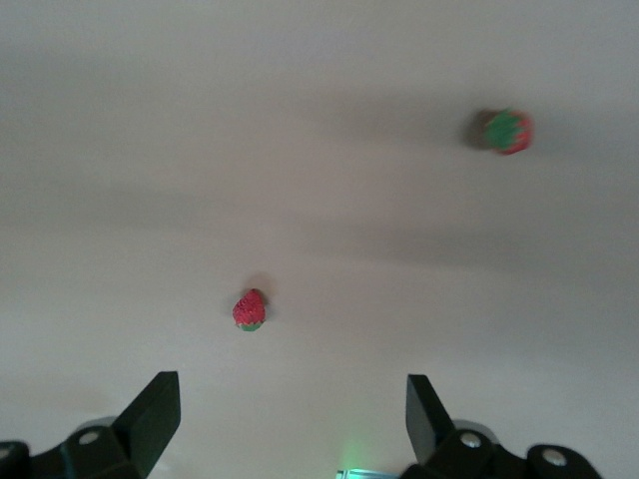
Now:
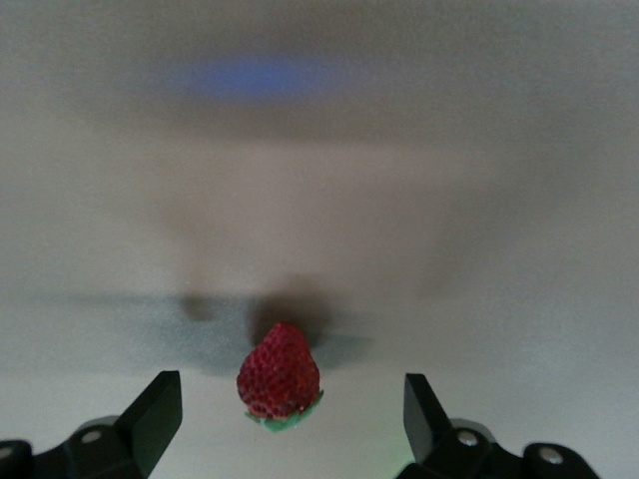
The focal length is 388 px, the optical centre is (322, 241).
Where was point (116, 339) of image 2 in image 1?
[191, 291]
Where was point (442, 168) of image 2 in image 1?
[304, 238]
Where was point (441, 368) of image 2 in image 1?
[322, 320]
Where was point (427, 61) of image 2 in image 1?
[293, 208]
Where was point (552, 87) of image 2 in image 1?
[334, 216]
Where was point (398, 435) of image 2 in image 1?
[309, 358]
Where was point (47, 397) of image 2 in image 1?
[159, 315]
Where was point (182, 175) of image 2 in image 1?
[221, 234]
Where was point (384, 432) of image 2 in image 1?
[302, 355]
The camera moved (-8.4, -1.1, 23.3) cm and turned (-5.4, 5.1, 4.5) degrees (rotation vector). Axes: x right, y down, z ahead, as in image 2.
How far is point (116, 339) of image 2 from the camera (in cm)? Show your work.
Match in image 1: (191, 291)
Lens distortion: small
Corrected for the turn = (191, 291) rotated by (5.4, -5.1, -4.5) degrees = (156, 267)
Disparity in y = 267 - 339 = -72 px
Pixels from centre = 267 - 241 = 26 px
Depth = (focal length * move down - pixels from centre * move ahead) / disparity = (388 * (-1.1) - 26 * 23.3) / (-72) = (-426.8 - 605.8) / (-72) = -1032.6 / (-72) = 14.3 cm
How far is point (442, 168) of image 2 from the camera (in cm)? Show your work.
Match in image 1: (304, 238)
Lens distortion: small
Corrected for the turn = (304, 238) rotated by (5.4, -5.1, -4.5) degrees = (267, 204)
Disparity in x = 267 - 442 = -175 px
Pixels from centre = 267 - 322 = -55 px
Depth = (focal length * move right - pixels from centre * move ahead) / disparity = (388 * (-8.4) - (-55) * 23.3) / (-175) = (-3259.2 - (-1281.5)) / (-175) = -1977.7 / (-175) = 11.3 cm
